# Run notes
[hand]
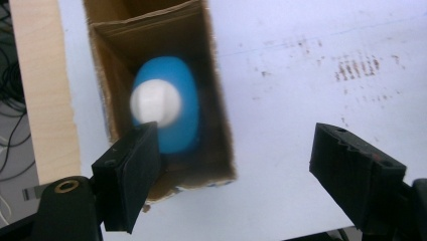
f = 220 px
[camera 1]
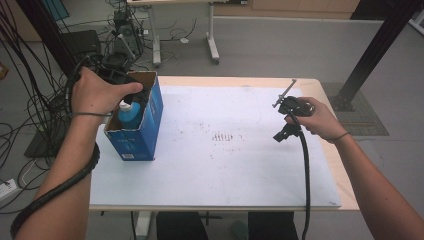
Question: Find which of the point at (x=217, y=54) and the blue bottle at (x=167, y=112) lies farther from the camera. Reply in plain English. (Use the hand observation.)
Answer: The point at (x=217, y=54), by depth.

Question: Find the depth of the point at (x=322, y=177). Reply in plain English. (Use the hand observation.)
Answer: 0.091 m or so.

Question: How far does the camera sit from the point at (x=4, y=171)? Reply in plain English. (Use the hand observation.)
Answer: Maybe 0.993 m.

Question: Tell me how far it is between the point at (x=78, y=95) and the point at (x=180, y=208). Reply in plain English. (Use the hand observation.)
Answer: Straight line: 0.240 m.

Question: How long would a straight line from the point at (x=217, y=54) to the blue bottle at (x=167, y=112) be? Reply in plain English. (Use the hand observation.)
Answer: Close to 0.228 m.

